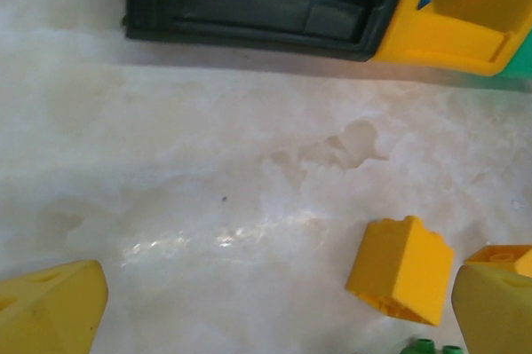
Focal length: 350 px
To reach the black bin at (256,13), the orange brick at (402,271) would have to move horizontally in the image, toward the left.
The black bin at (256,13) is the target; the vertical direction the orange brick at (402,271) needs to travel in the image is up.
